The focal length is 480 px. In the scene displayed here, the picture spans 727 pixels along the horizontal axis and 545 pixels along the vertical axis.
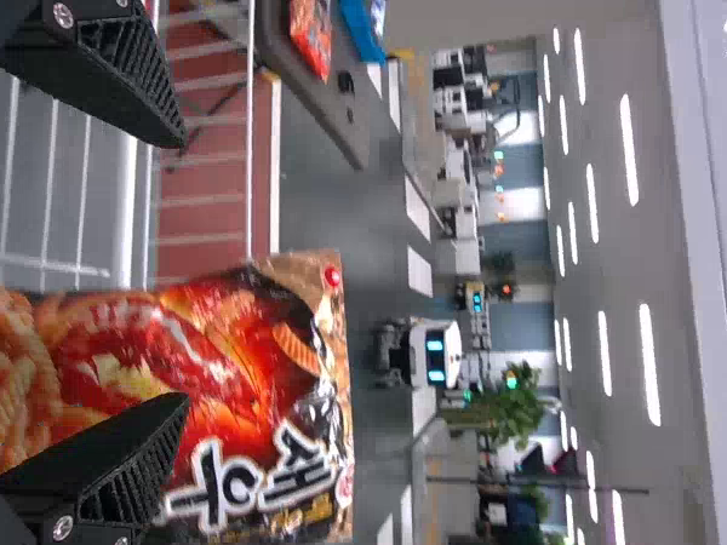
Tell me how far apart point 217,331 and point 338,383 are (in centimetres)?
7.6

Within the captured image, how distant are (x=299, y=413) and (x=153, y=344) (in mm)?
80

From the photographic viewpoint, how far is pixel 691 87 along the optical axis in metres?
0.240

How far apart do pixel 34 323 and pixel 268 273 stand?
4.21 inches

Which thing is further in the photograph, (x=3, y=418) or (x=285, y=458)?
(x=285, y=458)

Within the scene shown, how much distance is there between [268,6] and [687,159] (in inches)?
36.26

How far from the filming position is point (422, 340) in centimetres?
404.9

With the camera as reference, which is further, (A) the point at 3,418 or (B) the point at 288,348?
(B) the point at 288,348

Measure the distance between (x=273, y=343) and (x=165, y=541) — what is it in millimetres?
104

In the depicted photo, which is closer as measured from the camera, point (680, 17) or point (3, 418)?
point (3, 418)

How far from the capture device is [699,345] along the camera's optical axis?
0.225 m

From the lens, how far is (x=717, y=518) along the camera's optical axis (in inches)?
8.49

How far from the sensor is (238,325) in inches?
9.32

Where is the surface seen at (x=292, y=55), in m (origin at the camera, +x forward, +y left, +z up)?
(1.049, 0.156, 0.481)

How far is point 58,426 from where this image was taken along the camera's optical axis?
0.651 feet

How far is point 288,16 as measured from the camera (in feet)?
3.362

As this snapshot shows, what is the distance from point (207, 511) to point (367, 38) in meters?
1.544

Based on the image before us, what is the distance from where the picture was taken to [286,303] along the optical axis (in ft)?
0.833

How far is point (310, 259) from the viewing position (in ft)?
0.900

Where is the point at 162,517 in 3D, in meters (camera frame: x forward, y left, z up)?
(0.220, 0.091, -0.112)

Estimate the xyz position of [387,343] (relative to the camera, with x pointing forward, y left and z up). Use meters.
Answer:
(4.268, -0.212, -0.633)
